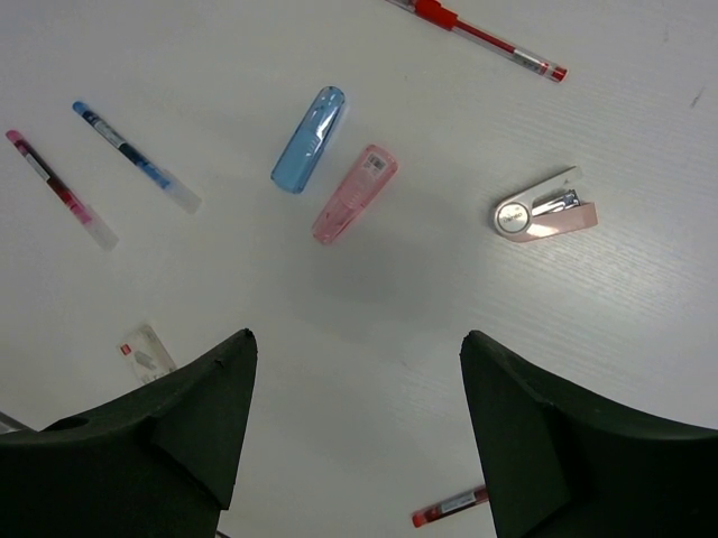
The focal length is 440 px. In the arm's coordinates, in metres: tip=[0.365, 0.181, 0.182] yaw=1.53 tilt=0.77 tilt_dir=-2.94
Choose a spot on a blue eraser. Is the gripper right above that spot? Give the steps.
Blue eraser: at (309, 139)
Spot straight below the gripper: (419, 273)
Gap right in the picture ≈ -0.083 m
Gap up in the picture ≈ 0.101 m
Picture right, in the arm's axes = (cos(yaw), sin(yaw)) = (cos(1.53), sin(1.53)) = (0.041, 0.999)
Picture up, in the arm's axes = (-sin(yaw), cos(yaw)) = (-0.999, 0.041)
Move = gap right × picture right + gap up × picture up = -0.083 × (0.041, 0.999) + 0.101 × (-0.999, 0.041) = (-0.104, -0.079) m
Goal = tip + move = (0.365, 0.181) + (-0.104, -0.079) = (0.261, 0.102) m
Length of the move = √((-0.104)² + (-0.079)²) = 0.131 m
Lined up (within 0.02 m)? 0.131 ≥ 0.02, so no
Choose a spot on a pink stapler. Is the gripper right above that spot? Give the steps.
Pink stapler: at (544, 209)
Spot straight below the gripper: (419, 273)
Gap right in the picture ≈ 0.084 m
Gap up in the picture ≈ 0.047 m
Picture right, in the arm's axes = (cos(yaw), sin(yaw)) = (cos(1.53), sin(1.53)) = (0.041, 0.999)
Picture up, in the arm's axes = (-sin(yaw), cos(yaw)) = (-0.999, 0.041)
Move = gap right × picture right + gap up × picture up = 0.084 × (0.041, 0.999) + 0.047 × (-0.999, 0.041) = (-0.044, 0.086) m
Goal = tip + move = (0.365, 0.181) + (-0.044, 0.086) = (0.321, 0.267) m
Length of the move = √((-0.044)² + 0.086²) = 0.097 m
Lined up (within 0.02 m)? 0.097 ≥ 0.02, so no
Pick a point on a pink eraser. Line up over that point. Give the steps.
Pink eraser: at (355, 193)
Spot straight below the gripper: (419, 273)
Gap right in the picture ≈ -0.048 m
Gap up in the picture ≈ 0.060 m
Picture right, in the arm's axes = (cos(yaw), sin(yaw)) = (cos(1.53), sin(1.53)) = (0.041, 0.999)
Picture up, in the arm's axes = (-sin(yaw), cos(yaw)) = (-0.999, 0.041)
Move = gap right × picture right + gap up × picture up = -0.048 × (0.041, 0.999) + 0.060 × (-0.999, 0.041) = (-0.062, -0.045) m
Goal = tip + move = (0.365, 0.181) + (-0.062, -0.045) = (0.303, 0.136) m
Length of the move = √((-0.062)² + (-0.045)²) = 0.077 m
Already lined up (within 0.02 m)? 0.077 ≥ 0.02, so no
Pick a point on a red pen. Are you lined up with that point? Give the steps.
Red pen: at (482, 36)
Spot straight below the gripper: (419, 273)
Gap right in the picture ≈ 0.042 m
Gap up in the picture ≈ 0.166 m
Picture right, in the arm's axes = (cos(yaw), sin(yaw)) = (cos(1.53), sin(1.53)) = (0.041, 0.999)
Picture up, in the arm's axes = (-sin(yaw), cos(yaw)) = (-0.999, 0.041)
Move = gap right × picture right + gap up × picture up = 0.042 × (0.041, 0.999) + 0.166 × (-0.999, 0.041) = (-0.164, 0.049) m
Goal = tip + move = (0.365, 0.181) + (-0.164, 0.049) = (0.201, 0.230) m
Length of the move = √((-0.164)² + 0.049²) = 0.171 m
Lined up (within 0.02 m)? 0.171 ≥ 0.02, so no
